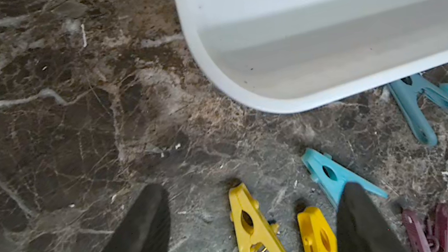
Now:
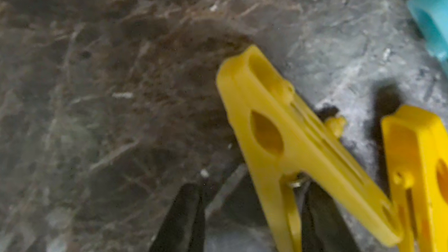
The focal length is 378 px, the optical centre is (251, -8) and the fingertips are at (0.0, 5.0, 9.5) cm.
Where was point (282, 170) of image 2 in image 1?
[251, 242]
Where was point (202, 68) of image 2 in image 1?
[216, 196]
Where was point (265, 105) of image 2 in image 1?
[247, 207]
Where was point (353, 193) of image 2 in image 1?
out of view
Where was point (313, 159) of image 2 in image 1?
[265, 236]
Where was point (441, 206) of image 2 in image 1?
out of view
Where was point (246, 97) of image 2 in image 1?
[240, 204]
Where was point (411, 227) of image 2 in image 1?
out of view
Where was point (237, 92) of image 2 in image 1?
[237, 202]
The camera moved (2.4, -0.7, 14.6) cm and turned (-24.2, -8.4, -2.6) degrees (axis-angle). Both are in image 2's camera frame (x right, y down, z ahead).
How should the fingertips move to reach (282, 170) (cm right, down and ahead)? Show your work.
In image 1: (251, 242)
Lens distortion: small, but non-square pixels can throw off triangulation
Depth ≈ 8.7 cm
Right of the camera ≈ 0.7 cm
Down from the camera ≈ 3.8 cm
Offset = (right, down, depth) − fingertips = (0.7, 3.8, 8.7) − (0.0, 5.0, 9.5) = (0.7, -1.2, -0.8) cm
Is that point where the fingertips would close? maybe
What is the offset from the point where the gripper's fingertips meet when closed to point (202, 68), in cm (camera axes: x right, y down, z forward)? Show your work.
In image 1: (216, 196)
Lens distortion: small
Without the rotation = (216, 196) rotated by (24.2, 8.4, 2.6) degrees = (268, 19)
Shift in x = 268 − 202 = 66 px
Pixels from centre = 268 − 251 = 17 px
Depth = (focal length × move right − pixels from centre × move ahead) ÷ shift = (378 × 2.4 − 17 × 14.6) ÷ 66 = (907.2 − 248.2) ÷ 66 = 659 ÷ 66 = 10.0 cm
Right of the camera = (x − centre x) × depth ÷ focal length = (202 − 251) × 10.0 ÷ 378 = -1.3 cm
Down from the camera = (y − centre y) × depth ÷ focal length = (68 − (-8)) × 10.0 ÷ 378 = 2.0 cm
Offset = (right, down, depth) − fingertips = (-1.3, 2.0, 10.0) − (0.0, 5.0, 9.5) = (-1.3, -3.0, 0.5) cm
Is that point where the fingertips would close? no
